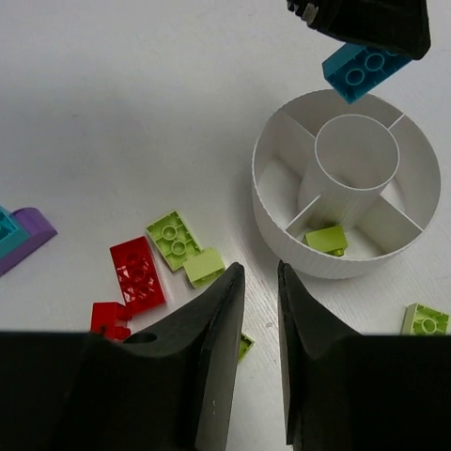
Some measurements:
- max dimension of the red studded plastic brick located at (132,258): 6.3 centimetres.
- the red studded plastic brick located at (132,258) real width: 3.2 centimetres.
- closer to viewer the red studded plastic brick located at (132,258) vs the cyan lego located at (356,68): The cyan lego.
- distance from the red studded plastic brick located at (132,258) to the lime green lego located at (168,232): 3.8 centimetres.
